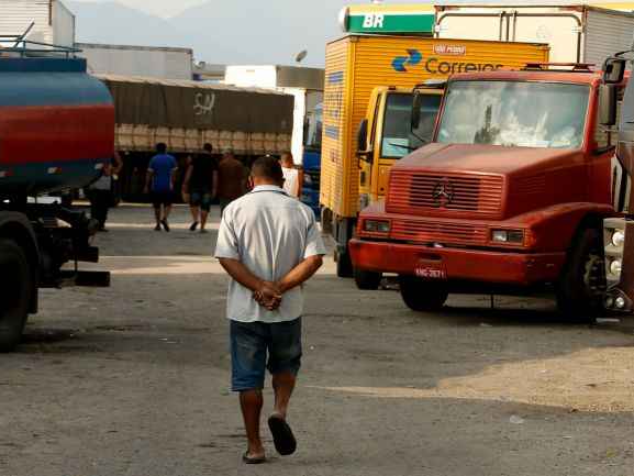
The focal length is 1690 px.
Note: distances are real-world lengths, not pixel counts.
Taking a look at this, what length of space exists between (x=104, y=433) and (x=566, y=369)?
214 inches

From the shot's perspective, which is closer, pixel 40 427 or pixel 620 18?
pixel 40 427

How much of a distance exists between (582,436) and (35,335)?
25.1 ft

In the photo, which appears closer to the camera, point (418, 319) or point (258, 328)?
point (258, 328)

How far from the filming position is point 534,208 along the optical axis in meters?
18.5

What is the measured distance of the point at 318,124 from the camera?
42826 mm

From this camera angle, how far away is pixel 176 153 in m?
50.6

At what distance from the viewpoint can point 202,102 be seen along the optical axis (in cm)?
5161

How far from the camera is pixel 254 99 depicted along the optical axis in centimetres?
5369

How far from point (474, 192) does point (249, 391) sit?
8935 millimetres

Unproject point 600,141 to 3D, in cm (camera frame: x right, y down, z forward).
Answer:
(325, -111, 1930)

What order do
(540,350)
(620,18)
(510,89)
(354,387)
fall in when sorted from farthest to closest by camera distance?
(620,18), (510,89), (540,350), (354,387)

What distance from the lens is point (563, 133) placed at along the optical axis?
1917 cm

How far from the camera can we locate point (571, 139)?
19.1 metres

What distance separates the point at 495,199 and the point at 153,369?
17.5 ft

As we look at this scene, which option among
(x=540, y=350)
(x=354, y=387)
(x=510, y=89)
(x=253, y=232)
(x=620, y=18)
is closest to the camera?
(x=253, y=232)

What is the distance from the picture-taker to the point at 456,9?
25423mm

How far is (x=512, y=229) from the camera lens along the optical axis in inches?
712

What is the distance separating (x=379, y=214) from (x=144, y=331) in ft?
10.5

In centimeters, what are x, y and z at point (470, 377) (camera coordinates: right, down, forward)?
(131, 119, 1440)

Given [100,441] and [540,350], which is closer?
[100,441]

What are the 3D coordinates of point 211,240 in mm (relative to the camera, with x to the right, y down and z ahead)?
(-2067, 43, 33220)

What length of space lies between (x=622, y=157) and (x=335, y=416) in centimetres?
613
